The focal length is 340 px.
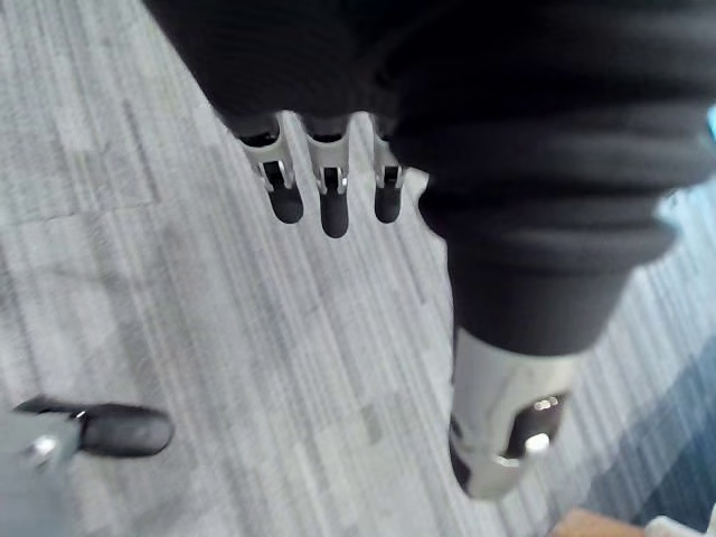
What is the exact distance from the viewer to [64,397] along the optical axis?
463 millimetres

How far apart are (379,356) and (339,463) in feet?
0.696

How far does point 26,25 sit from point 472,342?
84.7cm

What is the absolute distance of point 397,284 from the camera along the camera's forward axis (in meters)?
0.763

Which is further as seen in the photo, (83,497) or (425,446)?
(425,446)

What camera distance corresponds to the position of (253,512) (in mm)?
546

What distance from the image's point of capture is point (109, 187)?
1.784 feet

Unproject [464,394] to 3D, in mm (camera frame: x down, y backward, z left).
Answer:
(24, -71, -21)

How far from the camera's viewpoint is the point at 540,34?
0.131ft

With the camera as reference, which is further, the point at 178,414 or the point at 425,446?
the point at 425,446

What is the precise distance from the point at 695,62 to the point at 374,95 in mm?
47

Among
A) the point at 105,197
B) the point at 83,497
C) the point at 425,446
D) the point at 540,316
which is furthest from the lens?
the point at 425,446

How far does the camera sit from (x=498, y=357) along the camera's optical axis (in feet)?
0.202

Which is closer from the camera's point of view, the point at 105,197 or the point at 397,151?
the point at 397,151

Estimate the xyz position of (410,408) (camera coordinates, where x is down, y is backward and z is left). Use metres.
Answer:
(0.277, -0.722, -0.094)

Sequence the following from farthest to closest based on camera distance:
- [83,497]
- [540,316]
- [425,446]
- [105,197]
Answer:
[425,446] > [105,197] > [83,497] > [540,316]

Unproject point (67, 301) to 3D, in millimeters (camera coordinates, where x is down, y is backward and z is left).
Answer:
(32, -490, 430)

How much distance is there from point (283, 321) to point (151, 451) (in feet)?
0.871

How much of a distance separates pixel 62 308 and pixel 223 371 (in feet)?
0.789

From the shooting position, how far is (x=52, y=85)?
1.751ft

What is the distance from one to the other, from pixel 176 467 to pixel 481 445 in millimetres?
586

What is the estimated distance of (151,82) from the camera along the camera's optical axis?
1.971ft

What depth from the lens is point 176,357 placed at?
53.8 cm
